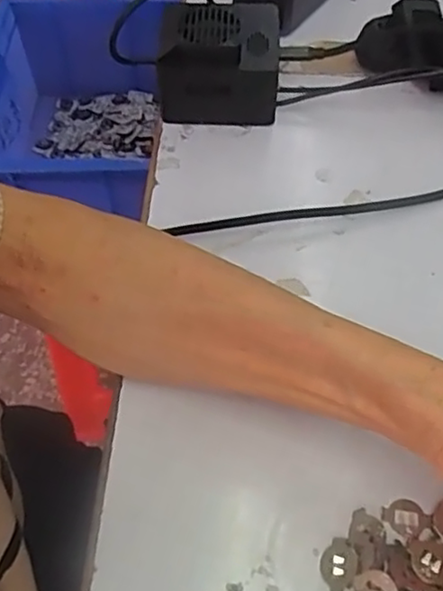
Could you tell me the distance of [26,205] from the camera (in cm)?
30.4

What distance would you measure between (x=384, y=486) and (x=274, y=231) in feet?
0.506

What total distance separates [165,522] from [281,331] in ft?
0.325

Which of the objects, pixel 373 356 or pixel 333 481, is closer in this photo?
pixel 373 356

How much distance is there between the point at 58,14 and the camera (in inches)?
31.75

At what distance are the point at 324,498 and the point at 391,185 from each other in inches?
7.68

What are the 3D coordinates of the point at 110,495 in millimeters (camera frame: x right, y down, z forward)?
(-50, 89, 289)

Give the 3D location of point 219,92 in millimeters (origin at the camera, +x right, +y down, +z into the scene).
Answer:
(-1, -128, 397)

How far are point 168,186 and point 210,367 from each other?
0.150m

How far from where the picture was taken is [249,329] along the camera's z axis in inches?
10.79

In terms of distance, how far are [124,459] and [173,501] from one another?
2.9 cm

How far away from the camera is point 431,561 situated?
0.265m

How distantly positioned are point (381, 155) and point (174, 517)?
25.1 cm

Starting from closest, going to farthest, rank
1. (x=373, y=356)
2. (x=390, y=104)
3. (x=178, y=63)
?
(x=373, y=356) → (x=178, y=63) → (x=390, y=104)

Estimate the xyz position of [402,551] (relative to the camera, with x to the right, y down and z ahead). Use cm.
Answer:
(7.6, 10.7, 26.9)

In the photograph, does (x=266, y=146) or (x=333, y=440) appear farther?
(x=266, y=146)

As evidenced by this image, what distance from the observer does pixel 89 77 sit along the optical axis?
2.892ft

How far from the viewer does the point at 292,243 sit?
0.369m

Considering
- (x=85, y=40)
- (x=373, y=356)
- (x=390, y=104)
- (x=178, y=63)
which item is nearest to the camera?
(x=373, y=356)

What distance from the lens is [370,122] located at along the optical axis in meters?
0.419

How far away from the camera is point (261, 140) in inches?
16.40

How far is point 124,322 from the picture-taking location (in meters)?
0.292

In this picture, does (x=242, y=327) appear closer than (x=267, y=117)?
Yes
